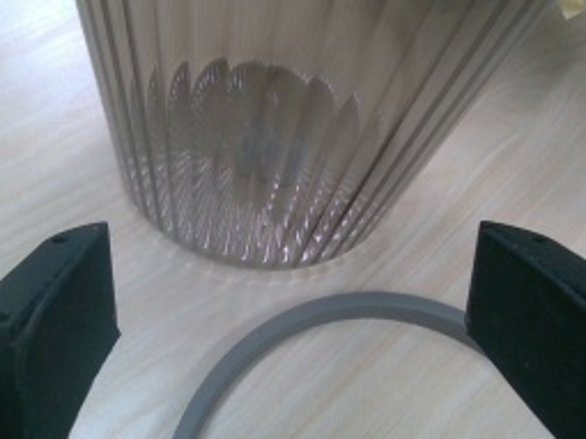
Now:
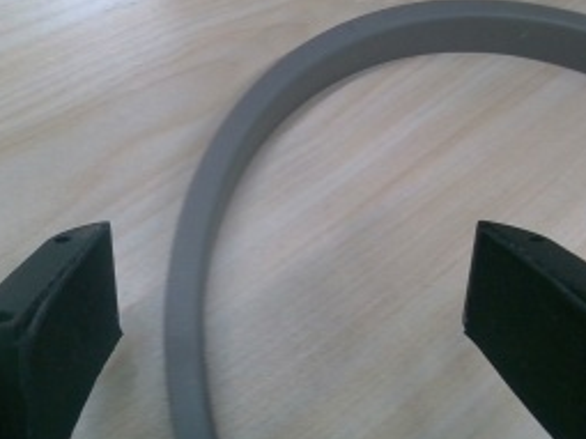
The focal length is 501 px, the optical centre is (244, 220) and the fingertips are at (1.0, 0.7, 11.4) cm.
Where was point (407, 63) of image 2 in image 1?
[304, 334]
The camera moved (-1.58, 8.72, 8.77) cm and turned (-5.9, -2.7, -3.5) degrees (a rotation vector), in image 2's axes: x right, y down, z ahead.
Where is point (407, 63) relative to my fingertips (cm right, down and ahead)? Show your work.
In image 1: (304, 334)
Lens distortion: small
Without the rotation = (304, 334) rotated by (5.9, 2.7, 3.5) degrees = (321, 285)
Parallax in y = 285 - 63 = 222 px
Pixels from centre = 285 - 220 = 65 px
Depth = (focal length * move down - pixels from centre * move ahead) / parallax = (501 * 8.72 - 65 * 8.77) / 222 = (4368.72 - 570.05) / 222 = 3798.67 / 222 = 17.1 cm
Right of the camera = (x - centre x) * depth / focal length = (407 - 244) * 17.1 / 501 = 5.6 cm
Down from the camera = (y - centre y) * depth / focal length = (63 - 220) * 17.1 / 501 = -5.4 cm
Offset = (right, down, depth) - fingertips = (5.6, -5.4, 17.1) - (1.0, 0.7, 11.4) = (4.6, -6.1, 5.7) cm
Is that point where the fingertips would close? no
